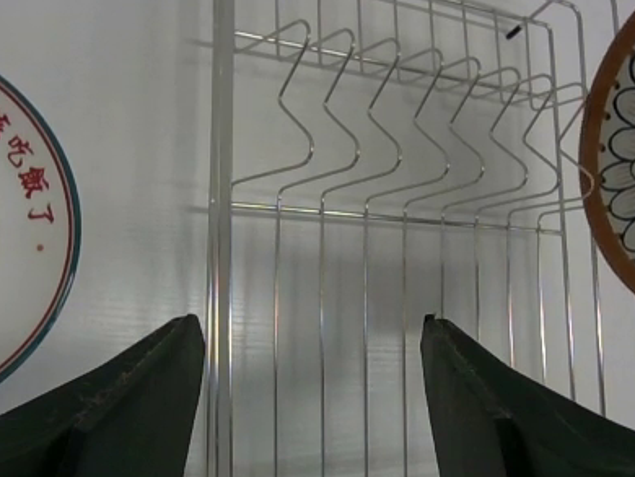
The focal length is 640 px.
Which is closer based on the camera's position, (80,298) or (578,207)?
(80,298)

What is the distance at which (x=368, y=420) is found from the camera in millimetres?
414

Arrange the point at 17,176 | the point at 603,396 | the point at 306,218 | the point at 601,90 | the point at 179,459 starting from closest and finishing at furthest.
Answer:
the point at 179,459, the point at 17,176, the point at 601,90, the point at 306,218, the point at 603,396

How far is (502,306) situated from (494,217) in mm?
68

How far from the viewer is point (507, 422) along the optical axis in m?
0.081

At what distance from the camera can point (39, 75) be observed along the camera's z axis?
0.363 meters

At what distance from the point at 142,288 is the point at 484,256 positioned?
0.819ft

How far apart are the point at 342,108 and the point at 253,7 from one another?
0.089 meters

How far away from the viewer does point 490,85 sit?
498 mm

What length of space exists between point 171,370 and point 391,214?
0.335 meters

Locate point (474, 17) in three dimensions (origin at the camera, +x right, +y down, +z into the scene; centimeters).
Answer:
(12.6, -17.7, 50.9)

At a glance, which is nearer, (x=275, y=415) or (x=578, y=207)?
(x=275, y=415)

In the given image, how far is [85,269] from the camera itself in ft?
1.172

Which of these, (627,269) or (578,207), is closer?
(627,269)

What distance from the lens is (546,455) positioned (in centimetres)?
6.6

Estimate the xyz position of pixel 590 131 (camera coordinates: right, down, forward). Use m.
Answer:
(0.163, -0.064, 0.376)

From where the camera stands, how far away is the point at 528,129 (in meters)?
0.506

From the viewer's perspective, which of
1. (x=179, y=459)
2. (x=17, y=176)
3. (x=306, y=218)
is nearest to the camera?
(x=179, y=459)

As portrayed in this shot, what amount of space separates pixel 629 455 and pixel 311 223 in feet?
1.173

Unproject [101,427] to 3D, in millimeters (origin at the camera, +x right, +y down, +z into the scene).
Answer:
(-29, 26, 86)

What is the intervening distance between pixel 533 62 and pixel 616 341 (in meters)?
0.242

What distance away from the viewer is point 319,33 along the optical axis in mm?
442

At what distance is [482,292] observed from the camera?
1.537ft
